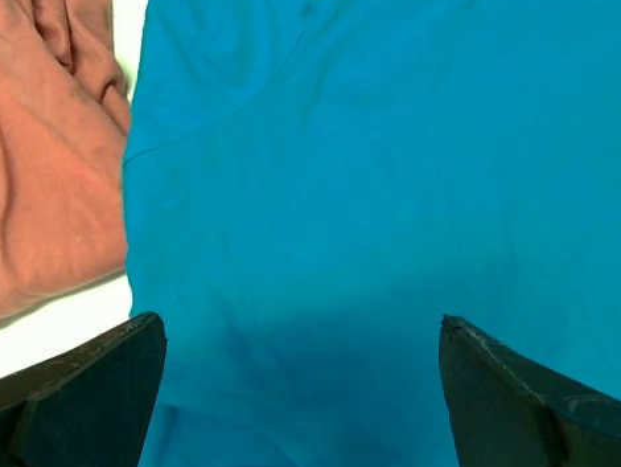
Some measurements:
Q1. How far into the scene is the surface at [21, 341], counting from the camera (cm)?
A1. 29.6 cm

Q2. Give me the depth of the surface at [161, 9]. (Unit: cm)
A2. 26.3 cm

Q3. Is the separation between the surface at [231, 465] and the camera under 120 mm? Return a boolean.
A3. false

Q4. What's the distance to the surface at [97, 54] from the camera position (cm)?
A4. 27.5 cm

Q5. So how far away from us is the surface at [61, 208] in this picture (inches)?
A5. 10.4 in

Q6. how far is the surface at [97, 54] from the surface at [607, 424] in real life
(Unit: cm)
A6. 28.1 cm

